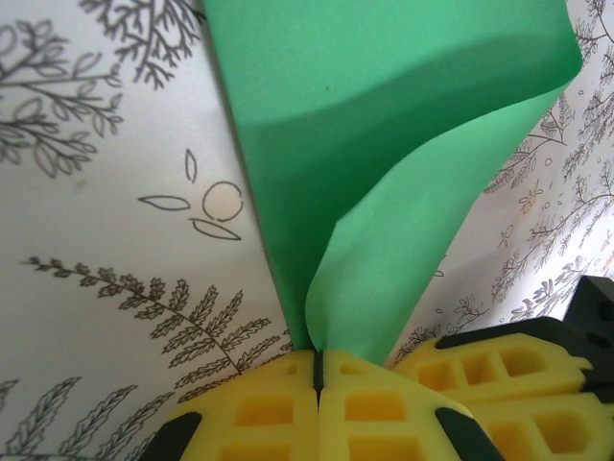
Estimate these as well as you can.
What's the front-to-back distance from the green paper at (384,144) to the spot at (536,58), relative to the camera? 2.3 cm
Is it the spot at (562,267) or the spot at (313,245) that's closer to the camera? the spot at (313,245)
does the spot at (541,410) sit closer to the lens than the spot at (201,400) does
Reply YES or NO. NO
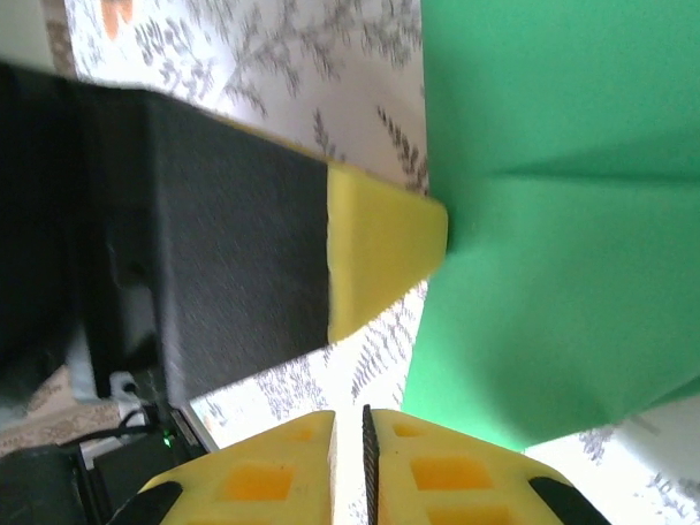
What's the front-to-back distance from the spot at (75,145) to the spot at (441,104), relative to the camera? 2.4 cm
